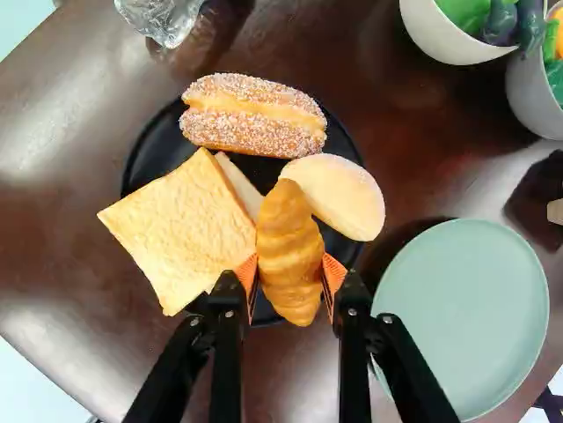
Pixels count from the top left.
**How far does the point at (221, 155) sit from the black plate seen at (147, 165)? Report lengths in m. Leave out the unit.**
0.076

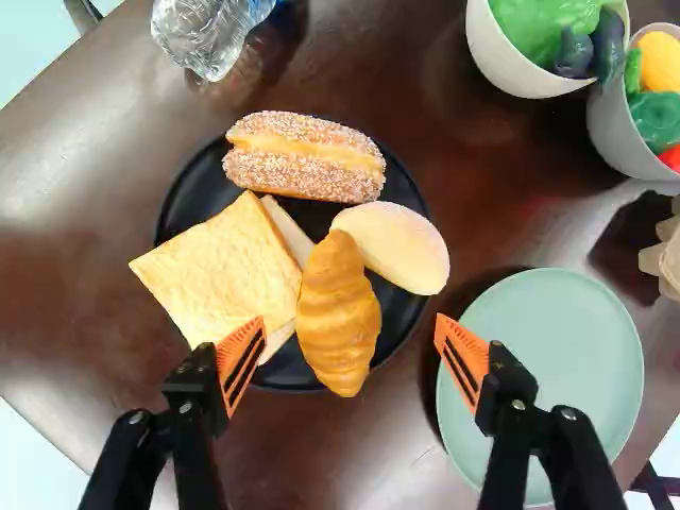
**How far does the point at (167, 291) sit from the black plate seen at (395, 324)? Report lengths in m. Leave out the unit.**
0.202

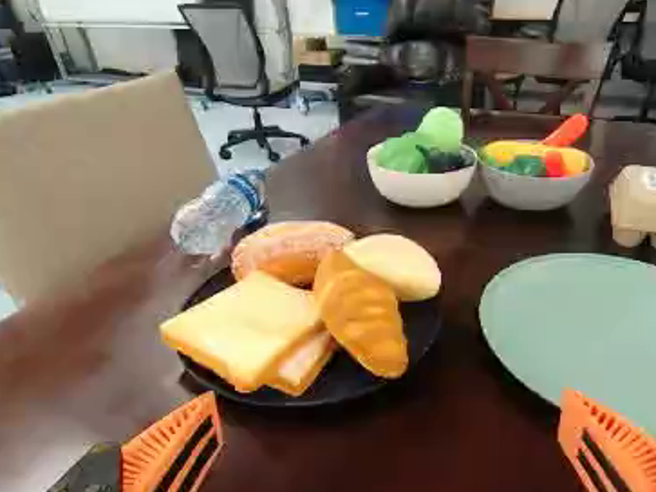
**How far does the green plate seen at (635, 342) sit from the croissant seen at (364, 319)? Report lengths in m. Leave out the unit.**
0.254

